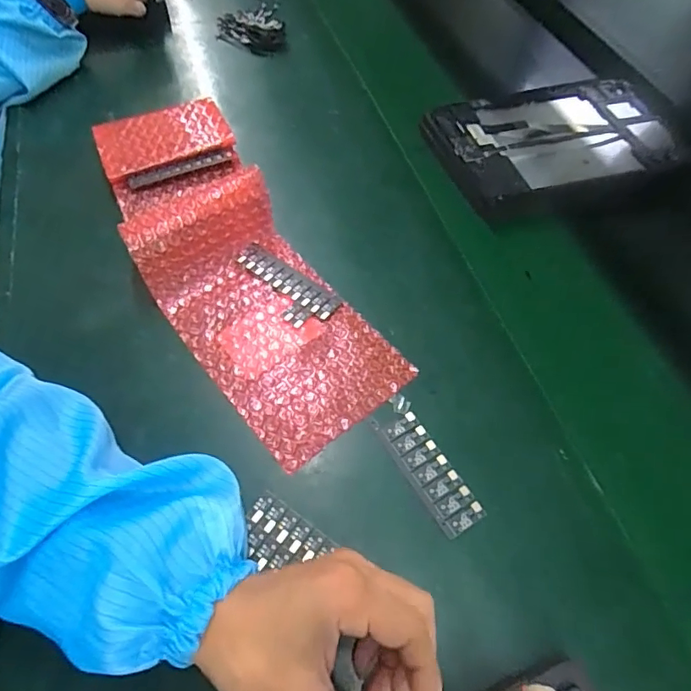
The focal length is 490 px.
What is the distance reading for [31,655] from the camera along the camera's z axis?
27.1cm

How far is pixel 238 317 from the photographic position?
1.258 ft

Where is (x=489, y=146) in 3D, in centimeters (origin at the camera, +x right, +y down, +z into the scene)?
(14.1, -19.5, 48.2)

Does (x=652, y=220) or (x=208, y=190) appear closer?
(x=208, y=190)

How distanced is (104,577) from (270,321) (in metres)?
0.208

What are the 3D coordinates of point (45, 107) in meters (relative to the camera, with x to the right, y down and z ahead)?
(-0.321, -0.255, 0.526)

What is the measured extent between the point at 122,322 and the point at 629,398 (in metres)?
0.406

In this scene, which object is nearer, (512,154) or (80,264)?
(80,264)

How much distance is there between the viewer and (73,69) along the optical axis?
553 mm

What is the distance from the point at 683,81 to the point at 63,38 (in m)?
1.158

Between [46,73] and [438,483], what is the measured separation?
580 mm

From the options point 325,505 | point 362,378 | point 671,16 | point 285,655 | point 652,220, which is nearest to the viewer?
point 285,655

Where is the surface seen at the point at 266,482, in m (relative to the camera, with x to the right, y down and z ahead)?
(-0.051, 0.088, 0.318)

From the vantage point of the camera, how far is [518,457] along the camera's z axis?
0.332 m

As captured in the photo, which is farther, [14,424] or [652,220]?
[652,220]

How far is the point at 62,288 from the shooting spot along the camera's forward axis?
0.415 m

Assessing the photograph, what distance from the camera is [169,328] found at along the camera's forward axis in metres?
0.379

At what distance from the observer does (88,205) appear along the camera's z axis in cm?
44.6

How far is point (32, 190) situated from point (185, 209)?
0.192 metres

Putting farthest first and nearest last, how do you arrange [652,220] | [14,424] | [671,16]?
[671,16], [652,220], [14,424]

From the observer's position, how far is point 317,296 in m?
0.392

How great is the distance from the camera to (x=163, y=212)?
376 millimetres

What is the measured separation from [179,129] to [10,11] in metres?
0.218
